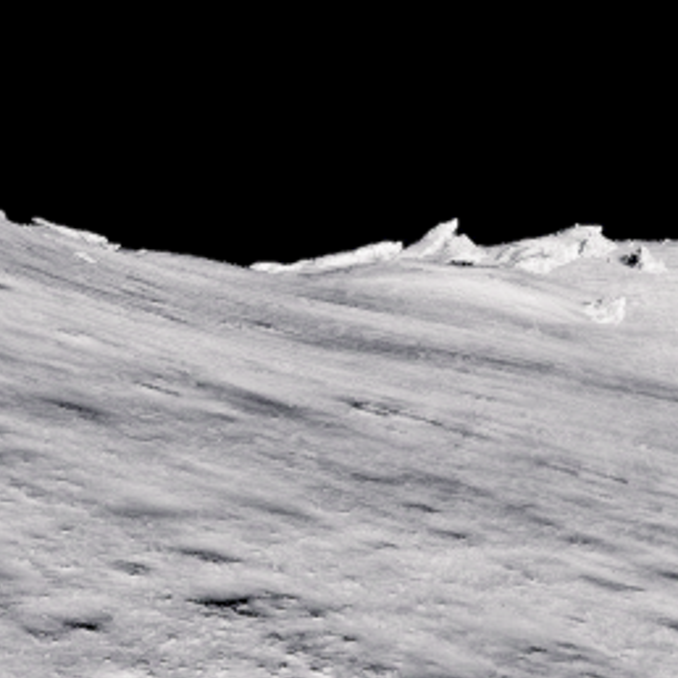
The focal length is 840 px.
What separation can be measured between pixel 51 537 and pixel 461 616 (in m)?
4.24

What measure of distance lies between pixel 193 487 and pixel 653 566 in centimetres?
661

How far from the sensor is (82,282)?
27855 mm

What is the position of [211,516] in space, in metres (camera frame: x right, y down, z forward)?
(-1.48, 2.14, 9.94)

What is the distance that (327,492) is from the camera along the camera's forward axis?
11749mm

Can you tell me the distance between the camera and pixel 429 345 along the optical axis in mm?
34689

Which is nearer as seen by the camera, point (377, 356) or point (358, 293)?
point (377, 356)

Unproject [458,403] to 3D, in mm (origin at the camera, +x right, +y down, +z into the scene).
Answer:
(3070, 1717, 21241)

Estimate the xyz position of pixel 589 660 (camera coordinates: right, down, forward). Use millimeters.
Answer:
(2597, 3315, 8012)

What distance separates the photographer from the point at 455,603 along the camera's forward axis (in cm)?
884

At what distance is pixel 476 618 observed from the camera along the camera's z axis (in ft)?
28.0

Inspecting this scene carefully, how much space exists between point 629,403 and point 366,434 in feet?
55.7

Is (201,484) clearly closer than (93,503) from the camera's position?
No

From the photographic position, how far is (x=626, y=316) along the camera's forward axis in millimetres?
78947

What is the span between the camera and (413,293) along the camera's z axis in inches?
2744

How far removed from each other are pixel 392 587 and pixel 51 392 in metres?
7.16

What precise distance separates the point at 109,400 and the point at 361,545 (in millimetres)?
5781

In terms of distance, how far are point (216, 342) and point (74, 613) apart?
49.9 feet

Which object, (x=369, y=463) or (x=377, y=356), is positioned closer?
(x=369, y=463)

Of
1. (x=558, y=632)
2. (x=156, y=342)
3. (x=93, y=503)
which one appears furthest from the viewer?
(x=156, y=342)

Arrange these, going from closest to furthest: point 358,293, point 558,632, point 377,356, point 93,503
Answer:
point 558,632 → point 93,503 → point 377,356 → point 358,293

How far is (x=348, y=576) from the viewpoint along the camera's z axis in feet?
29.4

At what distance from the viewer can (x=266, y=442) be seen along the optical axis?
13.6 meters
